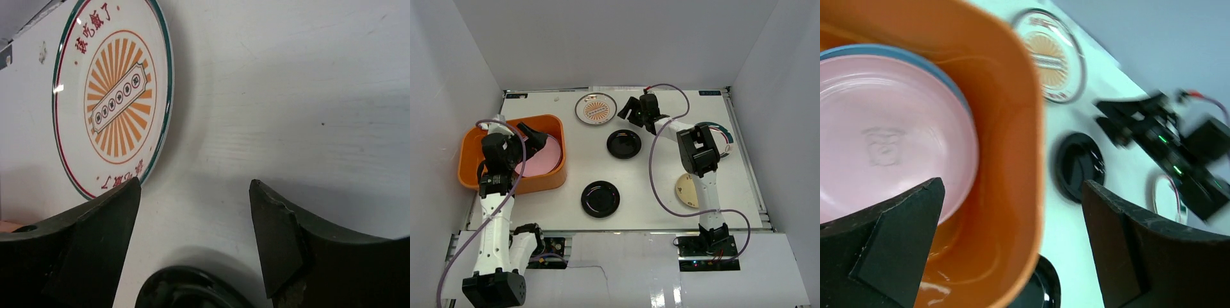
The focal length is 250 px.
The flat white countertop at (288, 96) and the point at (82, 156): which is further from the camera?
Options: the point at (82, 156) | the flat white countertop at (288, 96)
the point at (82, 156)
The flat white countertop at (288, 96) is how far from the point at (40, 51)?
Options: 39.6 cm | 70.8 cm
39.6 cm
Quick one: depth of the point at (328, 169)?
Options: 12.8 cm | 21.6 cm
12.8 cm
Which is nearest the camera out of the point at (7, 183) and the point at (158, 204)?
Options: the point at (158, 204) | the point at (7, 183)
the point at (158, 204)
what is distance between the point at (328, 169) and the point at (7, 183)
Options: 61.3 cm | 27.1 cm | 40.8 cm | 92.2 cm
61.3 cm
